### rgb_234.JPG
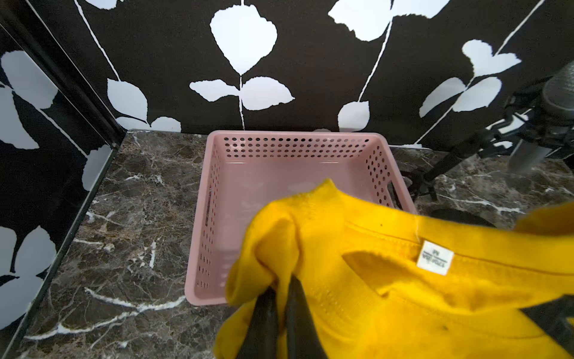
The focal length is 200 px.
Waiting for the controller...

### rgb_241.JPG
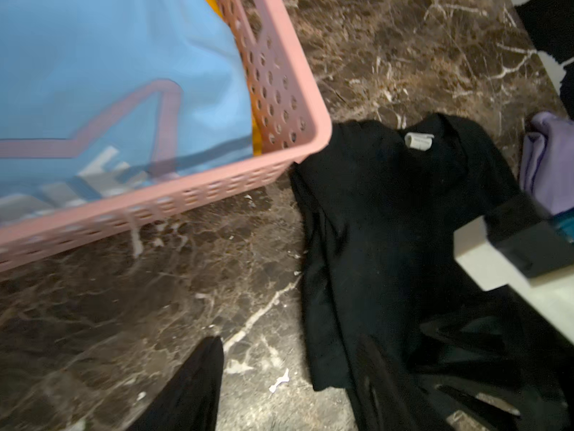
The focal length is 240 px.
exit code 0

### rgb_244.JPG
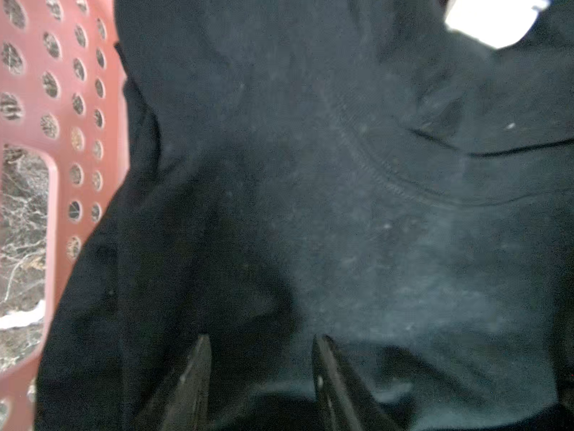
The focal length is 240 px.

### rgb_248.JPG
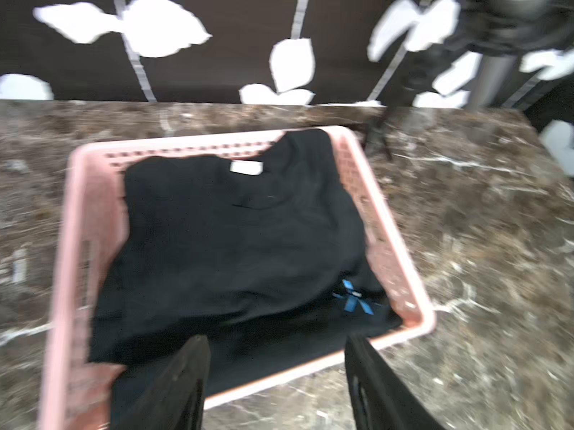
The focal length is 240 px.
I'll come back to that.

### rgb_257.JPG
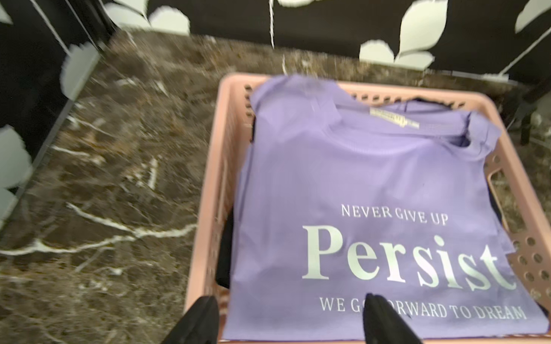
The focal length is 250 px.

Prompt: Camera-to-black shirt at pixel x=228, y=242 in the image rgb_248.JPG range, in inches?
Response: Approx. 10.7 in

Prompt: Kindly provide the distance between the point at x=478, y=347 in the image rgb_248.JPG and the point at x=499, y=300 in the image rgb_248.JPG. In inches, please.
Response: Approx. 3.5 in

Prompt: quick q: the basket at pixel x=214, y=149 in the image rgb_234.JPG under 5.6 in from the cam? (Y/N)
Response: N

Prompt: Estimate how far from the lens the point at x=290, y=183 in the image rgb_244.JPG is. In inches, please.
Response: Approx. 4.2 in

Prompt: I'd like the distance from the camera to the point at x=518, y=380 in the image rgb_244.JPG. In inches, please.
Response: Approx. 4.6 in

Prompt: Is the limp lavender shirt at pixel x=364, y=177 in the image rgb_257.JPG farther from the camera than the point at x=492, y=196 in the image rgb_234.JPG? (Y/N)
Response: N

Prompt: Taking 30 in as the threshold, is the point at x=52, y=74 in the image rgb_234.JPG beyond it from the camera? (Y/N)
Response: N

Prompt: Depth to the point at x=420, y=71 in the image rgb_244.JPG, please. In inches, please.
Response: Approx. 4.2 in

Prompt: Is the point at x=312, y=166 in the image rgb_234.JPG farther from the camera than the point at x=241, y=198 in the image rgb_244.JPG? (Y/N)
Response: Y

